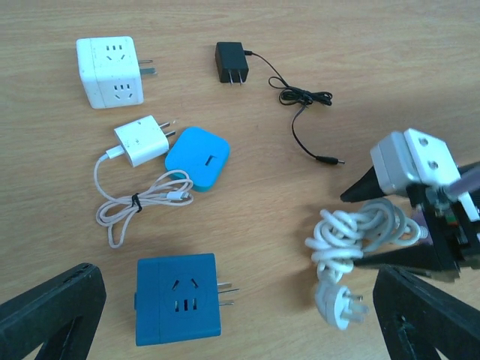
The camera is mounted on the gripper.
If someone blew on the white charger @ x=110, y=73 from the side facing away from the middle of the photo, which way would it drift in the image, left or right?
right

Suppose a calibration error shifted a marker from the black adapter to the white charger. In which direction is the shift, left or right?
left

